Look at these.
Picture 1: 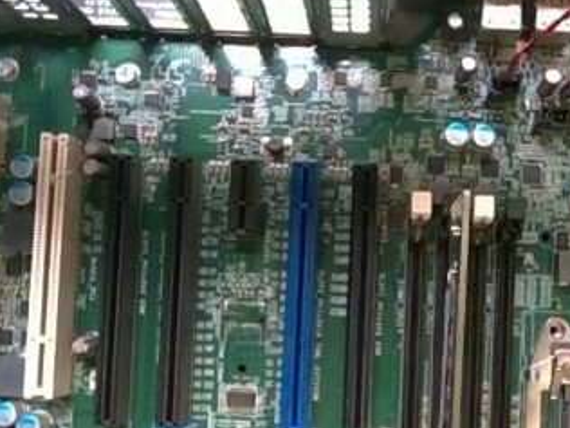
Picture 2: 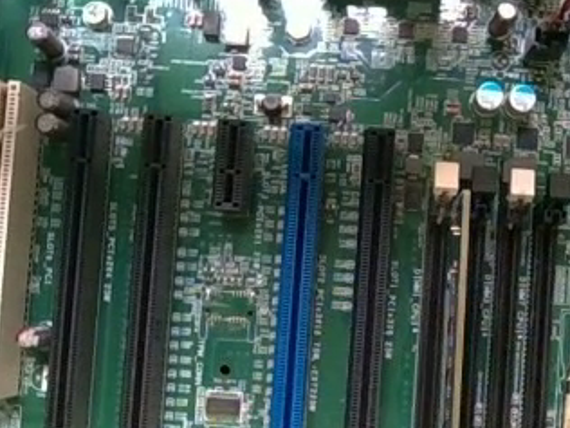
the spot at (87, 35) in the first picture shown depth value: 26.6 cm.
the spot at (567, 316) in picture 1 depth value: 23.2 cm.
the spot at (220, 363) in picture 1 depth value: 24.5 cm.
